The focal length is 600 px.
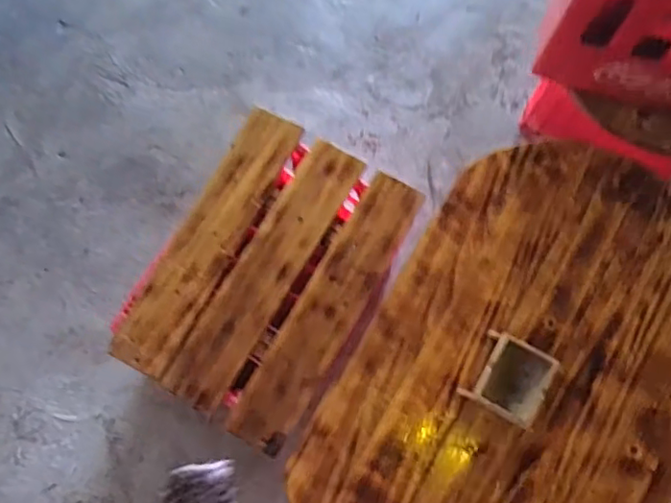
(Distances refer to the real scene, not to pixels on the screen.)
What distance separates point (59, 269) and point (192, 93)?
0.44 metres

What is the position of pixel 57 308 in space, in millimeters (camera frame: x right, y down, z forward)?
(-509, 104, 1099)

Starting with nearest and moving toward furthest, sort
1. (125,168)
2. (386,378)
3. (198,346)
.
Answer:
(386,378) < (198,346) < (125,168)

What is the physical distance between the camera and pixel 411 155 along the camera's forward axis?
120.7cm

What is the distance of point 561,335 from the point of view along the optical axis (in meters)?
0.75

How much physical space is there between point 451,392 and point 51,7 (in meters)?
1.15

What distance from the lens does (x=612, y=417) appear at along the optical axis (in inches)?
28.32

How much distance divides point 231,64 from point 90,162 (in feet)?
1.16

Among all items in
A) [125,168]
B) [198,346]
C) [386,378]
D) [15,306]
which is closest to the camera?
[386,378]

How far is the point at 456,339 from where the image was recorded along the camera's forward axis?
29.56 inches

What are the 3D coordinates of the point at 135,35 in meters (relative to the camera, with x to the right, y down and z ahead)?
(-0.412, -0.447, 1.241)

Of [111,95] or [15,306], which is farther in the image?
[111,95]

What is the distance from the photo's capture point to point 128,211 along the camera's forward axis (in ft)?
3.79

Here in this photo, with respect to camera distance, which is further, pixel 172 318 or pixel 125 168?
pixel 125 168

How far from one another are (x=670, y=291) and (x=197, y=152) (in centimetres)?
88.6

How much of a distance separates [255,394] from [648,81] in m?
0.65

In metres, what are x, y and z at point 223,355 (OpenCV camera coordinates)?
(-0.157, 0.145, 0.839)

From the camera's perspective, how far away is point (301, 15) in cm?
129.7

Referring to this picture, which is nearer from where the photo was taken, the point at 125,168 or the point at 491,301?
the point at 491,301

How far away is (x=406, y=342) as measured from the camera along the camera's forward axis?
0.75 metres

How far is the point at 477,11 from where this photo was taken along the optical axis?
1.28 meters

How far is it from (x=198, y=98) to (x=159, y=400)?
60.7cm

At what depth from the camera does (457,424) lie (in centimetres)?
72.6
